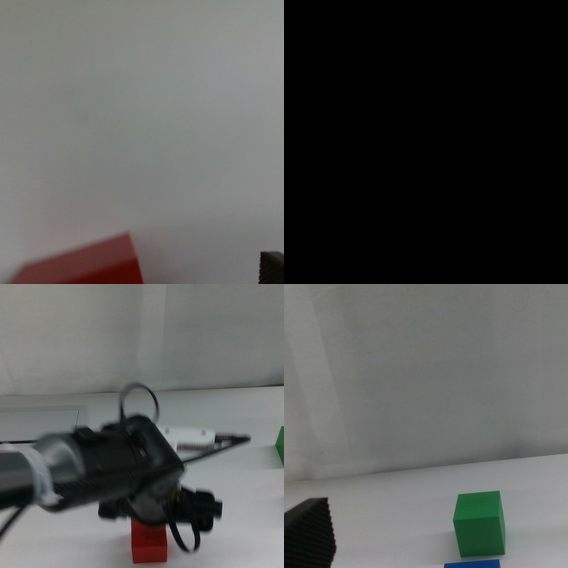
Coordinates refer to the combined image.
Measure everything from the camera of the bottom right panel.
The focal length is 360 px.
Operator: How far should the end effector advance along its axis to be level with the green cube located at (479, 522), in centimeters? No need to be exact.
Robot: The green cube located at (479, 522): 22 cm.
